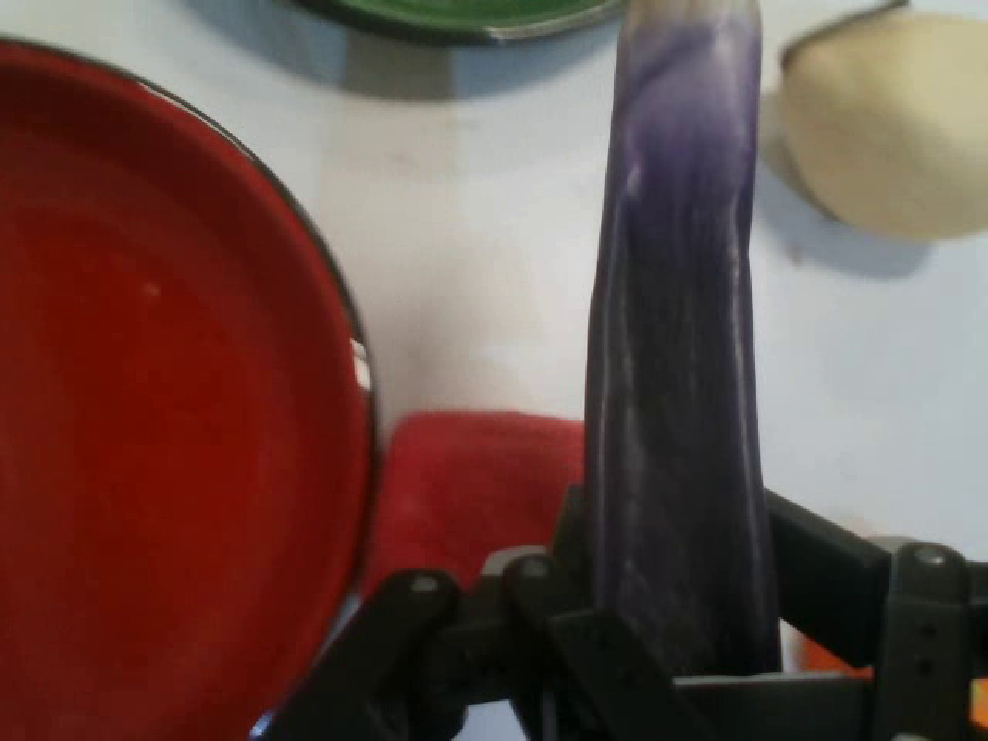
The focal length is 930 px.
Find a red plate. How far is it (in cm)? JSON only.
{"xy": [187, 443], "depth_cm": 28.4}
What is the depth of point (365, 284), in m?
0.31
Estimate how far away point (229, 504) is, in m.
0.28
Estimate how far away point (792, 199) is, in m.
0.35
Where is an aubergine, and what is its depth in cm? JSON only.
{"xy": [681, 548], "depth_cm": 14.8}
